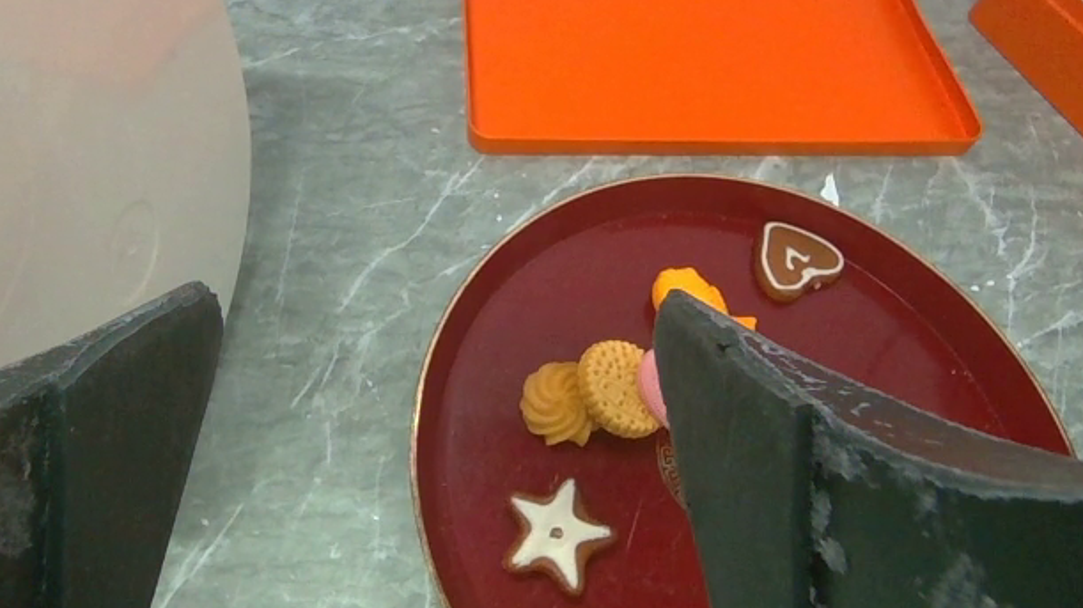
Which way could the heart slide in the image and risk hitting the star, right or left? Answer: left
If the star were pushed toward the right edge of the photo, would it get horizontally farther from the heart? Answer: no
